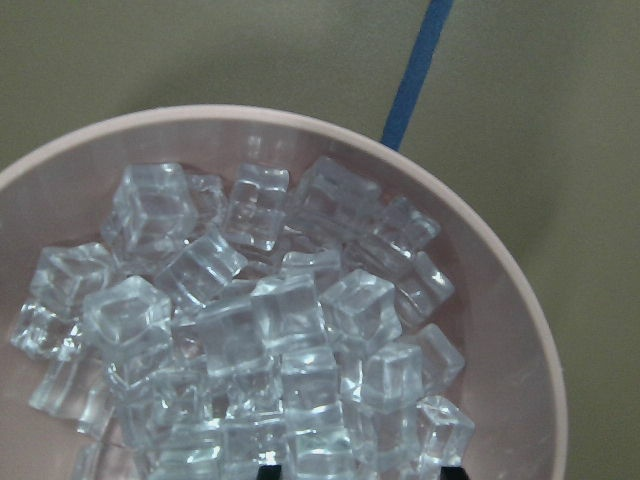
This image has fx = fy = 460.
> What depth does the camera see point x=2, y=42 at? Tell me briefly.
Approximately 20.9 cm.
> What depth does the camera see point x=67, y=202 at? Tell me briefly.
Approximately 15.1 cm.
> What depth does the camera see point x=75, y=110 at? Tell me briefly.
Approximately 21.4 cm.
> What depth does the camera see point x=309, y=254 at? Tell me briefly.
Approximately 18.2 cm.
